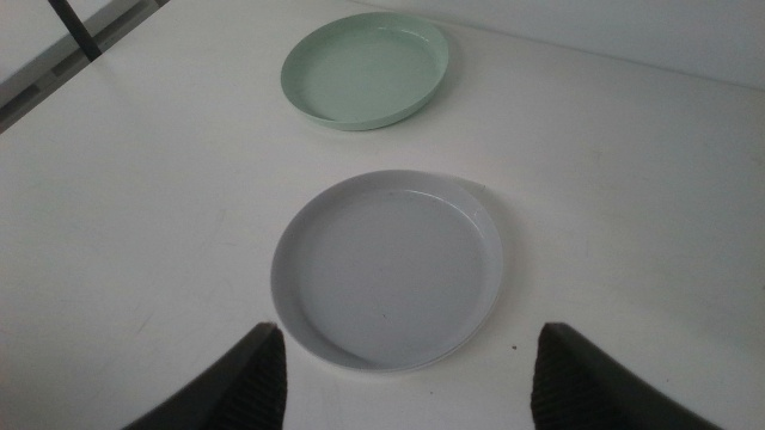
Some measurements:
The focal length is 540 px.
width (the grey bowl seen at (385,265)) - 190 mm
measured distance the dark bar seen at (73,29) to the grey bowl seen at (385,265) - 519 mm
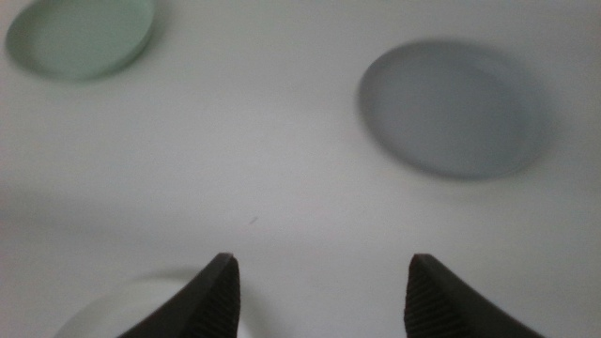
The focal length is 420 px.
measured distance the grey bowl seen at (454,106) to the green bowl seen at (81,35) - 430 mm
